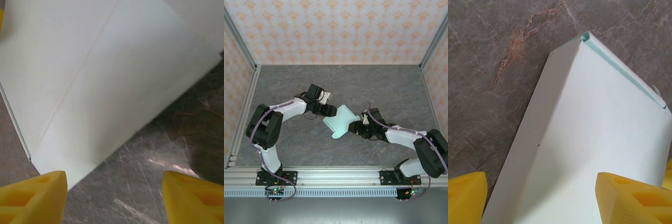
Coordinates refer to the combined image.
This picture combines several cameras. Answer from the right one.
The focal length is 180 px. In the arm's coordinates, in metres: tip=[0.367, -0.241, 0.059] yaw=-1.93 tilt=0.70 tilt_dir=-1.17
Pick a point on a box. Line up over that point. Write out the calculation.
Box: pixel (597, 140)
Going straight down, the gripper lands at: (538, 178)
Gap right in the picture ≈ 0.042 m
Gap up in the picture ≈ 0.017 m
Picture right, in the arm's axes = (cos(yaw), sin(yaw)) = (cos(-1.93), sin(-1.93)) = (-0.352, -0.936)
Picture up, in the arm's axes = (-sin(yaw), cos(yaw)) = (0.936, -0.352)
Move = gap right · picture right + gap up · picture up = 0.042 · (-0.352, -0.936) + 0.017 · (0.936, -0.352) = (0.001, -0.045) m
Goal = tip + move = (0.367, -0.241) + (0.001, -0.045) = (0.368, -0.286) m
Length of the move = √(0.001² + (-0.045)²) = 0.045 m
Lined up already (within 0.02 m)? 0.045 ≥ 0.02, so no
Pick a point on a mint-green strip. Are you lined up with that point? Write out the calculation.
Mint-green strip: pixel (620, 65)
Going straight down, the gripper lands at: (538, 178)
Gap right in the picture ≈ 0.062 m
Gap up in the picture ≈ 0.066 m
Picture right, in the arm's axes = (cos(yaw), sin(yaw)) = (cos(-1.93), sin(-1.93)) = (-0.352, -0.936)
Picture up, in the arm's axes = (-sin(yaw), cos(yaw)) = (0.936, -0.352)
Move = gap right · picture right + gap up · picture up = 0.062 · (-0.352, -0.936) + 0.066 · (0.936, -0.352) = (0.040, -0.081) m
Goal = tip + move = (0.367, -0.241) + (0.040, -0.081) = (0.407, -0.322) m
Length of the move = √(0.040² + (-0.081)²) = 0.090 m
Lined up (within 0.02 m)? 0.090 ≥ 0.02, so no
